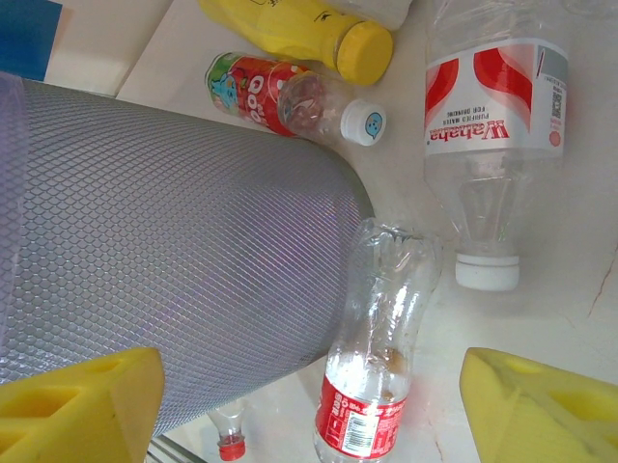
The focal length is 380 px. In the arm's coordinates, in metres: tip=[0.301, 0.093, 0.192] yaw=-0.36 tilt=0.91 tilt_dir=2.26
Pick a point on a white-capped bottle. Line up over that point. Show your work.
White-capped bottle: pixel (492, 125)
Spot straight below the gripper: (549, 280)
Error right in the image ≈ -0.009 m
Error up in the image ≈ 0.078 m
Image right, in the arm's axes = (cos(yaw), sin(yaw)) = (cos(-0.36), sin(-0.36)) = (0.936, -0.352)
Image up, in the arm's axes = (-sin(yaw), cos(yaw)) = (0.352, 0.936)
Move = error right · image right + error up · image up = -0.009 · (0.936, -0.352) + 0.078 · (0.352, 0.936) = (0.019, 0.076) m
Target = tip + move = (0.301, 0.093) + (0.019, 0.076) = (0.320, 0.169) m
Distance to move = √(0.019² + 0.076²) = 0.078 m
Lined up already (within 0.02 m)? 0.078 ≥ 0.02, so no
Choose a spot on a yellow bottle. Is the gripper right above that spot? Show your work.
Yellow bottle: pixel (299, 29)
Spot straight below the gripper: (549, 280)
Error right in the image ≈ -0.159 m
Error up in the image ≈ 0.175 m
Image right, in the arm's axes = (cos(yaw), sin(yaw)) = (cos(-0.36), sin(-0.36)) = (0.936, -0.352)
Image up, in the arm's axes = (-sin(yaw), cos(yaw)) = (0.352, 0.936)
Move = error right · image right + error up · image up = -0.159 · (0.936, -0.352) + 0.175 · (0.352, 0.936) = (-0.087, 0.220) m
Target = tip + move = (0.301, 0.093) + (-0.087, 0.220) = (0.214, 0.313) m
Distance to move = √((-0.087)² + 0.220²) = 0.237 m
Lined up (within 0.02 m)? 0.237 ≥ 0.02, so no
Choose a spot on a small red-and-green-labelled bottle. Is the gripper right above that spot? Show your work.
Small red-and-green-labelled bottle: pixel (270, 92)
Spot straight below the gripper: (549, 280)
Error right in the image ≈ -0.187 m
Error up in the image ≈ 0.134 m
Image right, in the arm's axes = (cos(yaw), sin(yaw)) = (cos(-0.36), sin(-0.36)) = (0.936, -0.352)
Image up, in the arm's axes = (-sin(yaw), cos(yaw)) = (0.352, 0.936)
Move = error right · image right + error up · image up = -0.187 · (0.936, -0.352) + 0.134 · (0.352, 0.936) = (-0.128, 0.191) m
Target = tip + move = (0.301, 0.093) + (-0.128, 0.191) = (0.173, 0.284) m
Distance to move = √((-0.128)² + 0.191²) = 0.230 m
Lined up (within 0.02 m)? 0.230 ≥ 0.02, so no
